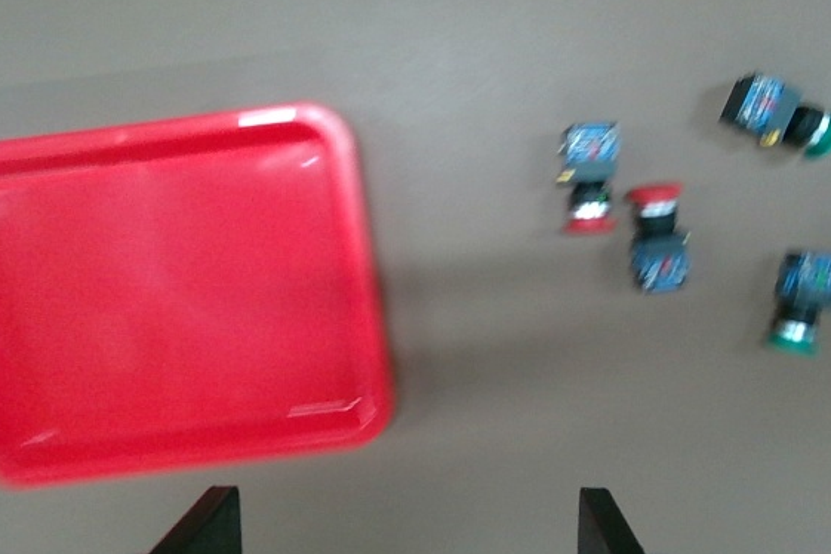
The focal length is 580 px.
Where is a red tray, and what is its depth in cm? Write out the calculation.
Position in the image: (174, 310)
Endpoints: (145, 123), (187, 464)
Apparent size = √((187 − 145)² + (464 − 123)²) = 344 px
Actual size ≈ 27.4 cm
Distance from the camera = focal length × actual size / apparent size = 580 × 27.4 / 344 = 46.2 cm
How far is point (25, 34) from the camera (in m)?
0.42
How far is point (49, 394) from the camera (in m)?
0.48
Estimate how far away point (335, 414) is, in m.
0.49
